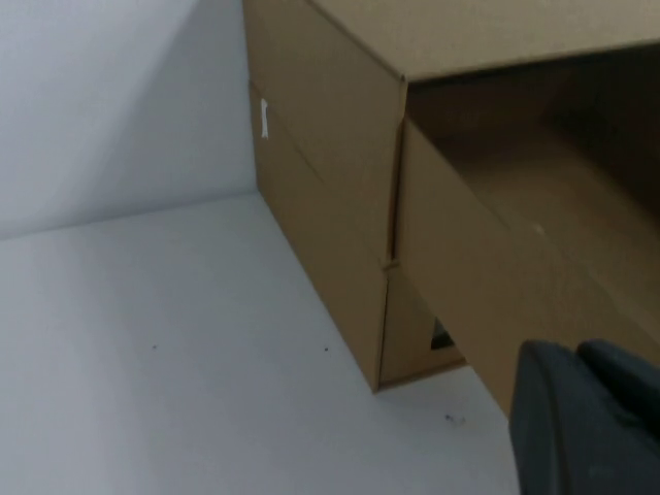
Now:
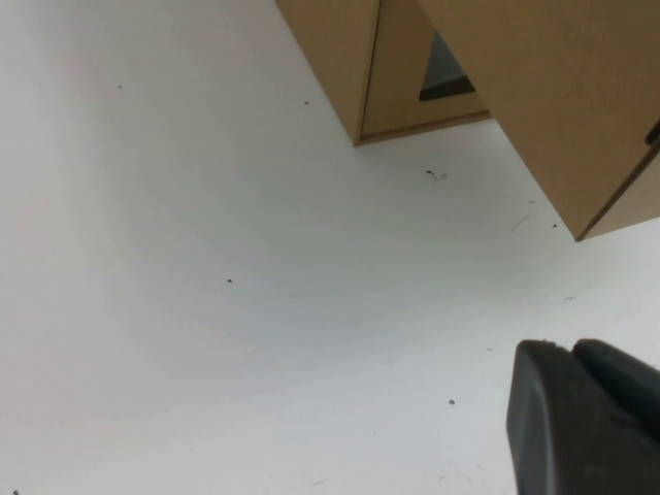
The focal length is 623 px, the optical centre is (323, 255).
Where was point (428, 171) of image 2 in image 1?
[447, 416]
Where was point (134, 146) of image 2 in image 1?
[167, 405]
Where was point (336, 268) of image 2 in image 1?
out of view
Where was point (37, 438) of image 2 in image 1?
out of view
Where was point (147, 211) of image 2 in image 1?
[179, 477]
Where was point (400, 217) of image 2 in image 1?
[424, 469]
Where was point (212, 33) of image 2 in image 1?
[237, 282]
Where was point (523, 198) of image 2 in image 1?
hidden
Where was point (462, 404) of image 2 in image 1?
out of view
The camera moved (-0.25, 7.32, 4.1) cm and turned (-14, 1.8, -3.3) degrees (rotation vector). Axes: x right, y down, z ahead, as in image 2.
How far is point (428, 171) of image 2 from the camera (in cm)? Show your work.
Same point in image 1: (447, 416)
Lens distortion: small
With the camera's turn undone = (447, 416) rotated by (14, -1.8, 3.3) degrees = (418, 266)
Disparity in y = 266 − 171 = 95 px
Pixels from centre = 266 − 255 = 11 px
Depth = (focal length × move down − pixels from centre × move ahead) ÷ disparity = (623 × 7.32 − 11 × 4.1) ÷ 95 = (4560.36 − 45.1) ÷ 95 = 4515.26 ÷ 95 = 47.5 cm
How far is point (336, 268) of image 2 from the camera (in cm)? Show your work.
Same point in image 1: out of view, so can't triangulate
Depth by eye ≈ 42.8 cm
